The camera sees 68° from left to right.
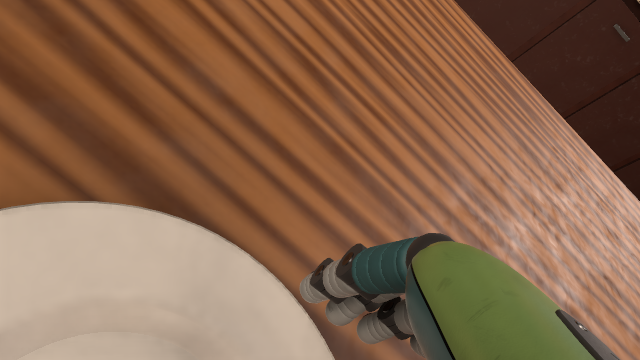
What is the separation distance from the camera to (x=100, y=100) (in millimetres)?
310

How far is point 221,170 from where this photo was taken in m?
0.35

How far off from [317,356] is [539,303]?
0.21 m

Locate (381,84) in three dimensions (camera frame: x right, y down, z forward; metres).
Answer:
(0.074, -0.114, 0.571)

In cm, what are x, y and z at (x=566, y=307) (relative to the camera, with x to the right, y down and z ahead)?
(30.3, 15.7, 58.6)

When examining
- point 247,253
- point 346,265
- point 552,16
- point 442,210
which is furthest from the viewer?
point 552,16

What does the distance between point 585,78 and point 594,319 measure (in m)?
2.55

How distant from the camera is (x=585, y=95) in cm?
280.8

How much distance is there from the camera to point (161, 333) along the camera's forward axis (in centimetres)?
25.3

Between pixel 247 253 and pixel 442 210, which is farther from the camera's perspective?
pixel 442 210

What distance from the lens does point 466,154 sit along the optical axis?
62.4cm

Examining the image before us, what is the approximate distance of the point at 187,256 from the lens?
27.3 centimetres

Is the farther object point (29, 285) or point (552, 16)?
point (552, 16)

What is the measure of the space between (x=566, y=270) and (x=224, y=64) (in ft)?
1.72

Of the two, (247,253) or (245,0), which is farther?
(245,0)

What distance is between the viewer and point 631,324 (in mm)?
691

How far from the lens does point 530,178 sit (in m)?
0.73

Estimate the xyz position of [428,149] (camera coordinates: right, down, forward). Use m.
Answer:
(0.128, -0.036, 0.564)

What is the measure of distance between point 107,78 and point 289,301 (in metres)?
0.19

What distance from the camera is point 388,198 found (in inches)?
18.17

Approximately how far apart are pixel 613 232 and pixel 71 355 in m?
0.90

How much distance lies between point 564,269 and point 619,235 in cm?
31.3

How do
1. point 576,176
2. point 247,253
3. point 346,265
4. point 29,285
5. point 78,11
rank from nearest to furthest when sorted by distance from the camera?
1. point 346,265
2. point 29,285
3. point 247,253
4. point 78,11
5. point 576,176
